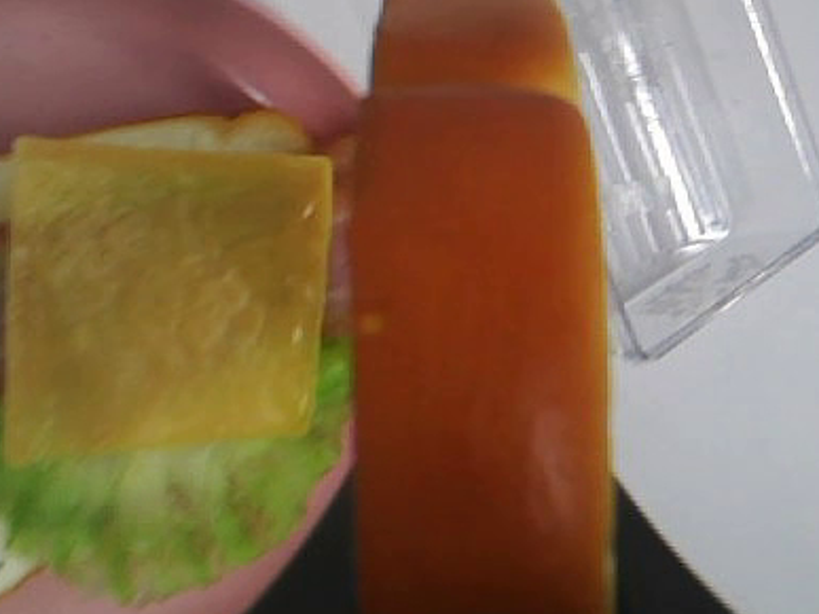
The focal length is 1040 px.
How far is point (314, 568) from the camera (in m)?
0.091
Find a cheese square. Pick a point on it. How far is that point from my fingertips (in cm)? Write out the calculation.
Where the fingertips would meet: at (471, 531), depth ≈ 12.1 cm
Cheese square: at (168, 269), depth ≈ 28.2 cm
Forward = object depth - fingertip depth = 28.2 - 12.1 = 16.1 cm
Right of the fingertips ≈ -8.2 cm
Down from the fingertips ≈ -2.8 cm
Straight-line distance = sqrt(forward^2 + right^2 + down^2) = sqrt(16.1^2 + (-8.2)^2 + (-2.8)^2) = 18.3 cm
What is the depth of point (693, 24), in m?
0.471
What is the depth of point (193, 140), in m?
0.304
